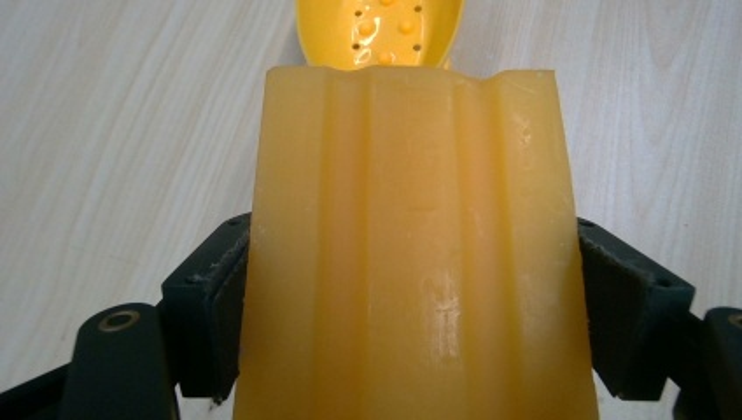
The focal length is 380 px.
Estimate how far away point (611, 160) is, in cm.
19.5
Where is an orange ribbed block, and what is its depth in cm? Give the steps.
Pixel: (415, 319)
Edges: (251, 244), (576, 244)
Apparent size = 576 − 251 = 325 px
Actual size ≈ 6.6 cm
Depth = focal length × actual size / apparent size = 380 × 6.6 / 325 = 7.7 cm
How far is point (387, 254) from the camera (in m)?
0.074
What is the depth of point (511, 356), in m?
0.071
